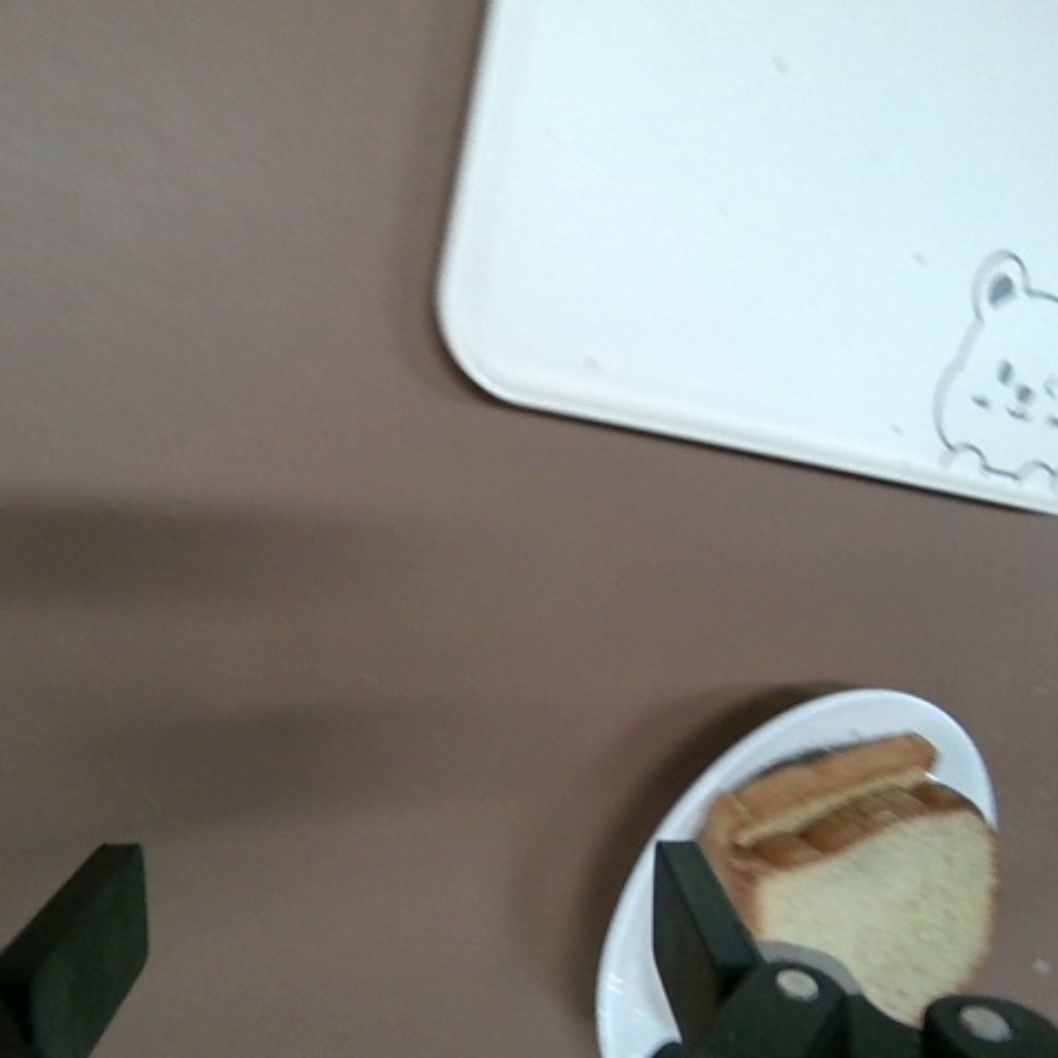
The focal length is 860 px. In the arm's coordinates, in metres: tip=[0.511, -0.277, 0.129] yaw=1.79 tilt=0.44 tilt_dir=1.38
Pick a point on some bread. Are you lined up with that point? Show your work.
Bread: pixel (845, 856)
Where the gripper would land: (263, 630)
Gap right in the image: about 0.211 m
Gap up in the image: about -0.112 m
Image right, in the arm's axes = (cos(yaw), sin(yaw)) = (cos(1.79), sin(1.79)) = (-0.217, 0.976)
Image up, in the arm's axes = (-sin(yaw), cos(yaw)) = (-0.976, -0.217)
Move = gap right * image right + gap up * image up = 0.211 * (-0.217, 0.976) + (-0.112) * (-0.976, -0.217) = (0.064, 0.230) m
New position = tip + move = (0.511, -0.277) + (0.064, 0.230) = (0.575, -0.047) m
Distance to move = sqrt(0.064^2 + 0.230^2) = 0.239 m
Lined up (within 0.02 m)? 0.239 >= 0.02, so no
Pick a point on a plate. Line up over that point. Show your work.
Plate: pixel (634, 1023)
Where the gripper would land: (263, 630)
Gap right in the image: about 0.140 m
Gap up in the image: about -0.199 m
Image right, in the arm's axes = (cos(yaw), sin(yaw)) = (cos(1.79), sin(1.79)) = (-0.217, 0.976)
Image up, in the arm's axes = (-sin(yaw), cos(yaw)) = (-0.976, -0.217)
Move = gap right * image right + gap up * image up = 0.140 * (-0.217, 0.976) + (-0.199) * (-0.976, -0.217) = (0.164, 0.180) m
New position = tip + move = (0.511, -0.277) + (0.164, 0.180) = (0.675, -0.097) m
Distance to move = sqrt(0.164^2 + 0.180^2) = 0.244 m
Lined up before the move (within 0.02 m)? 0.244 >= 0.02, so no
